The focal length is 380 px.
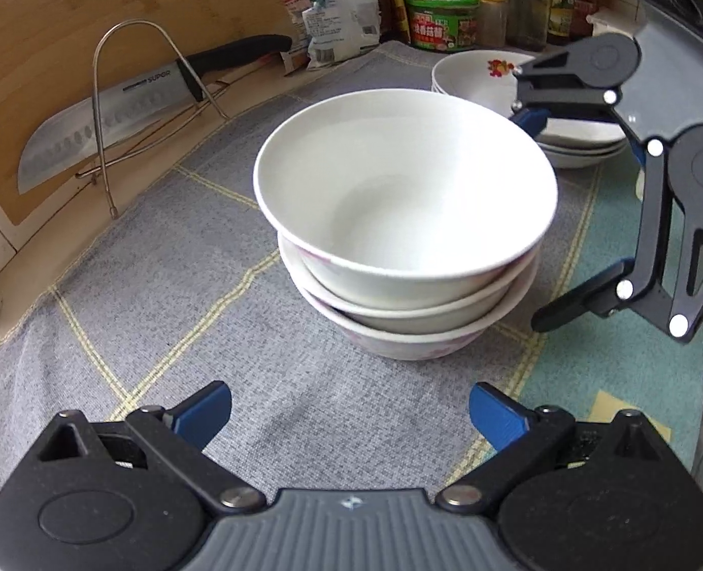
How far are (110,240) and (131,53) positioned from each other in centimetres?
16.6

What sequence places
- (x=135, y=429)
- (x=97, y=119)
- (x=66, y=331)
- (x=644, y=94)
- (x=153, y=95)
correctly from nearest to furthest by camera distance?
(x=135, y=429), (x=644, y=94), (x=66, y=331), (x=97, y=119), (x=153, y=95)

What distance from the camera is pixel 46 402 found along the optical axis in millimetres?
178

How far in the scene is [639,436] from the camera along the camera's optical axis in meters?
0.067

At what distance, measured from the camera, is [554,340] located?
0.184m

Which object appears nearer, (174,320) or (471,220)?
(471,220)

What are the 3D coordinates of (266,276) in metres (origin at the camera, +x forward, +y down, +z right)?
(0.225, -0.005, -0.051)

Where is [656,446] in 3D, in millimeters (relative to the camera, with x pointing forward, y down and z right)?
(60, 36, 70)

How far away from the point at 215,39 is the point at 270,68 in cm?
14.6

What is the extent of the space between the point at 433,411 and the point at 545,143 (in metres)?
0.194

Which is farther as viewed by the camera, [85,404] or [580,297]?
[85,404]

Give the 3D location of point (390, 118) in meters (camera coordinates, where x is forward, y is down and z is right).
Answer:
(0.167, -0.079, 0.018)

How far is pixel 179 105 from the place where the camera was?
0.966ft

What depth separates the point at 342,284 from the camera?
119 millimetres

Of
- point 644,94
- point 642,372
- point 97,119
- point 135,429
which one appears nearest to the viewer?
point 135,429

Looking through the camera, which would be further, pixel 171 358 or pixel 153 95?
pixel 153 95

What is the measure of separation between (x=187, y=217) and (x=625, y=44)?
1.014 ft

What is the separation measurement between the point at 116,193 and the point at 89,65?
12.7 centimetres

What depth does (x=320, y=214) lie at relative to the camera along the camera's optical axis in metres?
0.165

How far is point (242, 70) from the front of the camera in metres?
0.428

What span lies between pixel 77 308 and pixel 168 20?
26.8 centimetres

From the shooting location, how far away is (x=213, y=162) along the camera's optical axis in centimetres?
30.8

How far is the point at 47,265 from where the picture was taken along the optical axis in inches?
10.24
